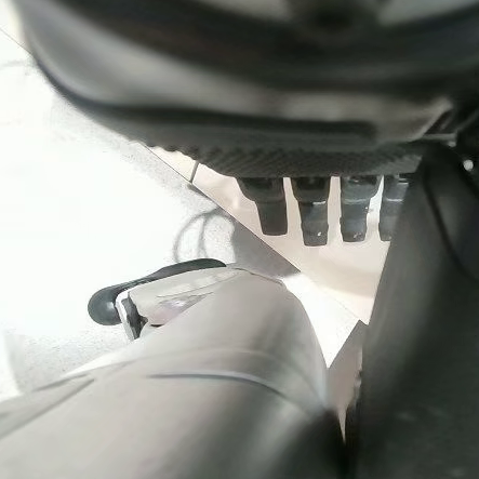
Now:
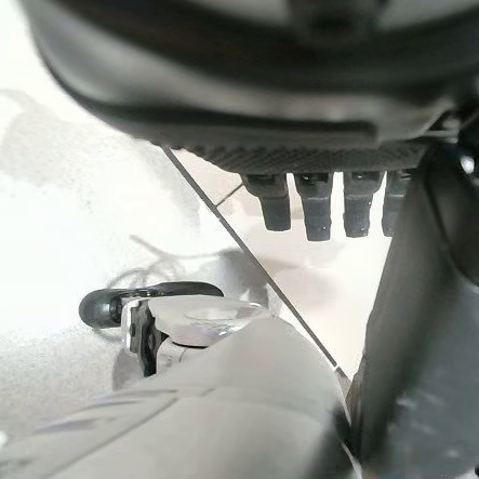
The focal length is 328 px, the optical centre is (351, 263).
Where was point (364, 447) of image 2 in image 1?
on the gripper
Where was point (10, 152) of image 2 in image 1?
out of view
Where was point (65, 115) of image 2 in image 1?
[17, 116]
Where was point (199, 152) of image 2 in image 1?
on the gripper
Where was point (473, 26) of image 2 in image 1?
on the gripper
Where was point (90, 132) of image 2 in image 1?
[47, 129]
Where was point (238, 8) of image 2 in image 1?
on the gripper
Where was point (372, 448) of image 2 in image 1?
on the gripper
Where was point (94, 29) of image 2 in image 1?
on the gripper
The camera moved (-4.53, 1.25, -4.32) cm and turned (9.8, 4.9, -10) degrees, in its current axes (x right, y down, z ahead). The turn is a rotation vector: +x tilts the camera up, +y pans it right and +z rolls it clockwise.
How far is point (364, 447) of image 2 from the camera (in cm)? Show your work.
Same point in image 1: it moves with the camera, so can't triangulate
Depth: about 7.6 cm
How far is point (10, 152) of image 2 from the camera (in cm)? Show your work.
Same point in image 1: out of view, so can't triangulate
Depth: about 49.7 cm
